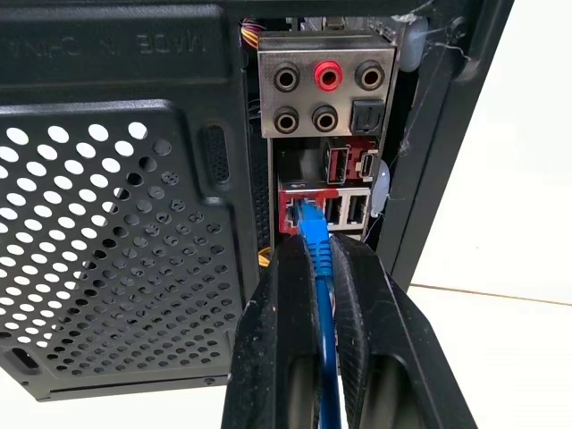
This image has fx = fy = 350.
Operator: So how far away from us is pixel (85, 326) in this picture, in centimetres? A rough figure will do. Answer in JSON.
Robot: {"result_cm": 15}
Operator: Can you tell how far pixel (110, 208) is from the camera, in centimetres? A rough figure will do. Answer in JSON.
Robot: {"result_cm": 12}
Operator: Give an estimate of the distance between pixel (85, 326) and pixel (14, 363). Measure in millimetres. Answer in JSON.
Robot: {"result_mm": 46}
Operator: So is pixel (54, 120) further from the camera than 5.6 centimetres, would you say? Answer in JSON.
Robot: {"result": true}
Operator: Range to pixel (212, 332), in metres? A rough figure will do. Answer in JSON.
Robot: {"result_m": 0.16}
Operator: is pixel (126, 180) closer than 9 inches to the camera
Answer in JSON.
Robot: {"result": true}
